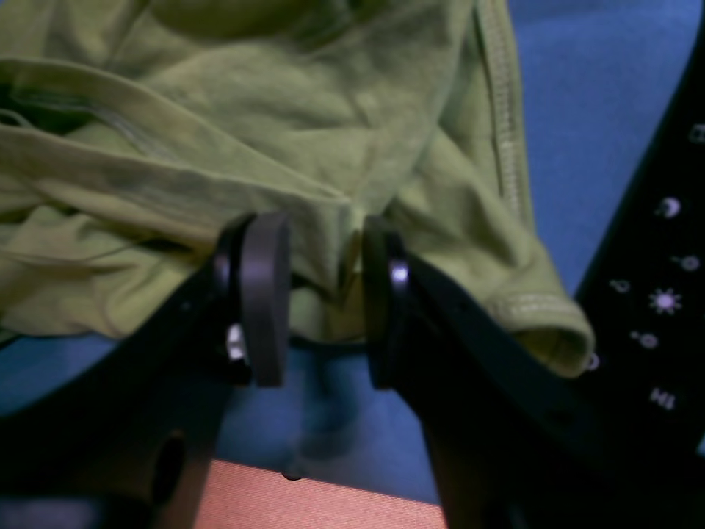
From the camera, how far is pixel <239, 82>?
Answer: 131 mm.
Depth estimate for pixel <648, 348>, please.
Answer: 119 mm.
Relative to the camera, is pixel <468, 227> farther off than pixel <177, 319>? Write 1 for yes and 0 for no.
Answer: 1
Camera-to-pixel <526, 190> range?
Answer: 125 mm.
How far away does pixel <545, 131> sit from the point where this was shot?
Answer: 130 mm.
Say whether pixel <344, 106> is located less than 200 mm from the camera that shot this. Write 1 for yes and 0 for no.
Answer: 1
